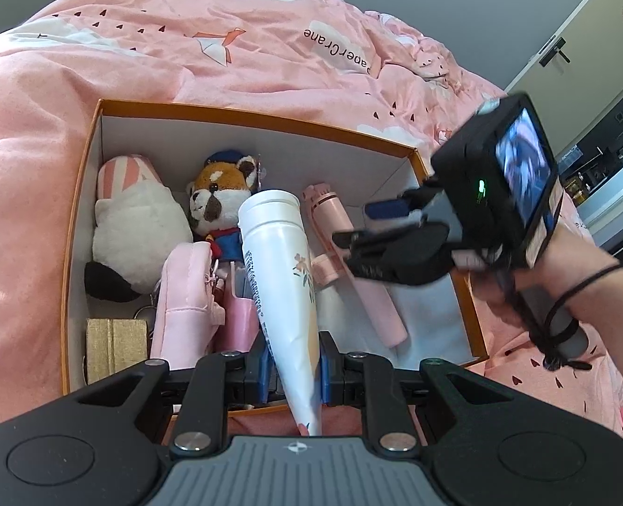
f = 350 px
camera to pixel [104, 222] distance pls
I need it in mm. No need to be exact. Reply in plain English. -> The distance from the camera to pixel [104, 222] comes out to 225 millimetres.
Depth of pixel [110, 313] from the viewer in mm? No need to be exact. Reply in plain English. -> In this image, the depth of pixel [110, 313] is roughly 235 millimetres.
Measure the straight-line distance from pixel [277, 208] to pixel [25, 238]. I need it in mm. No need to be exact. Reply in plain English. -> The straight-line distance between pixel [277, 208] and pixel [25, 238] is 160 millimetres.
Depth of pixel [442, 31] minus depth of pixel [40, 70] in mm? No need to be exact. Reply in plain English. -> The range offset of pixel [442, 31] beyond pixel [40, 70] is 1502 millimetres.
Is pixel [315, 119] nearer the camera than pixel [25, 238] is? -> Nope
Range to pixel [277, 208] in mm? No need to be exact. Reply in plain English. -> The picture puts pixel [277, 208] at a depth of 139 millimetres.
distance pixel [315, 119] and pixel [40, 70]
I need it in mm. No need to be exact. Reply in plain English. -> The vector from pixel [315, 119] to pixel [40, 70] has a length of 309 millimetres.
